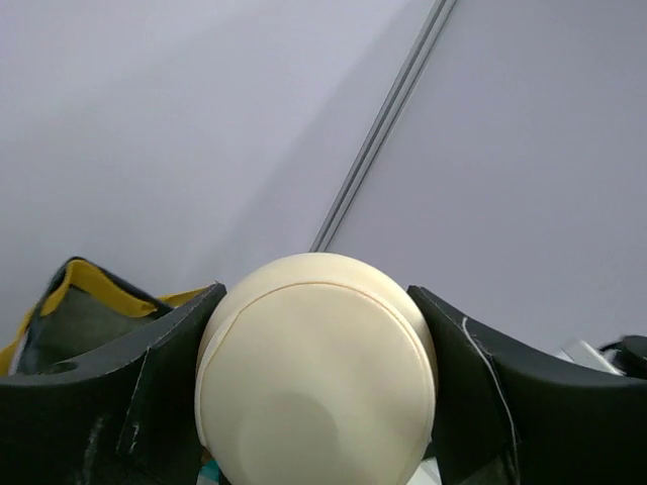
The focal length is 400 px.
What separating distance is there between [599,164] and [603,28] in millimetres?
203

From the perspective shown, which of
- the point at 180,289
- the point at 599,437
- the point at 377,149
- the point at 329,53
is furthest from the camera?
the point at 377,149

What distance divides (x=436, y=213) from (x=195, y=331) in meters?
0.740

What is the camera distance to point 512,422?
0.070m

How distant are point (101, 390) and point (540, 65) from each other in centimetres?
77.8

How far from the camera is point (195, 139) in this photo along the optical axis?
1.695 feet

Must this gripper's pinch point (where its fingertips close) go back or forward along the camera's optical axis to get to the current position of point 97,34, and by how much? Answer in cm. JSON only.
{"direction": "forward", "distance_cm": 21.1}

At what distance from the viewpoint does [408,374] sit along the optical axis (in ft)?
0.299

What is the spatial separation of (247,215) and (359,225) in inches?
11.70

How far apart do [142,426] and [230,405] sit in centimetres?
1.9

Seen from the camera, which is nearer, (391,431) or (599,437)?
(599,437)

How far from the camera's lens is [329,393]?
0.090 metres

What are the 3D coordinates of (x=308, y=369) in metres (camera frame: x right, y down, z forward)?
(-0.004, 0.028, 0.090)

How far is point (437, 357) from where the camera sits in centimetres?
11.3

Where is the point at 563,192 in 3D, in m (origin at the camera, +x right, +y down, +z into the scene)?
(0.403, -0.091, 0.660)

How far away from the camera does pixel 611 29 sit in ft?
1.936

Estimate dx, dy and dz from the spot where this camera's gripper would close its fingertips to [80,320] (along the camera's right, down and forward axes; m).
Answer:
(-0.233, 0.052, 0.225)

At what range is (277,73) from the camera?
55.3cm

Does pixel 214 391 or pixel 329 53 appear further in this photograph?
pixel 329 53

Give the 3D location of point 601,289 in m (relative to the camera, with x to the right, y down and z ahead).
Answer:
(0.460, 0.072, 0.650)

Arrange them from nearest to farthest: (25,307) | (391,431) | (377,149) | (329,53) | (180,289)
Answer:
(391,431), (25,307), (329,53), (180,289), (377,149)

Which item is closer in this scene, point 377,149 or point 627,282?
point 627,282

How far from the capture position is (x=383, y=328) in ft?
0.304

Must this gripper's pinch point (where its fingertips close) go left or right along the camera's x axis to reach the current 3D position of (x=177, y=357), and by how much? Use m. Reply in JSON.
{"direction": "left", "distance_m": 0.035}

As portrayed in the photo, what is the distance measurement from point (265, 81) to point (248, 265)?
0.385 meters

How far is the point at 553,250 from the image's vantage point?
0.683 m

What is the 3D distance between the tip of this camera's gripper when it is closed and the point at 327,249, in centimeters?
82.3
